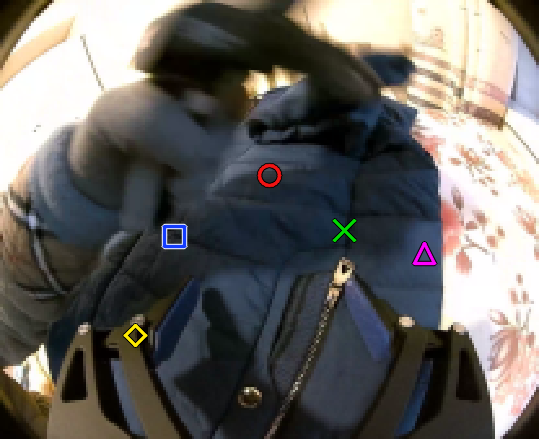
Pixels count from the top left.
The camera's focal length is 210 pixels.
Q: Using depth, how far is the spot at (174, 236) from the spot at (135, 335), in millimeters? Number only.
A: 114
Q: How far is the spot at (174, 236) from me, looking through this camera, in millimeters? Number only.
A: 164
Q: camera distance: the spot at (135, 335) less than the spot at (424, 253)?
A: yes
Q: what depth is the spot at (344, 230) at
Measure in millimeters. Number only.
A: 127
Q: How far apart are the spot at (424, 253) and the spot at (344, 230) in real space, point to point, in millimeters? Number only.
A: 56
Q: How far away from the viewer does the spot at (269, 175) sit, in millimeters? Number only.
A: 181
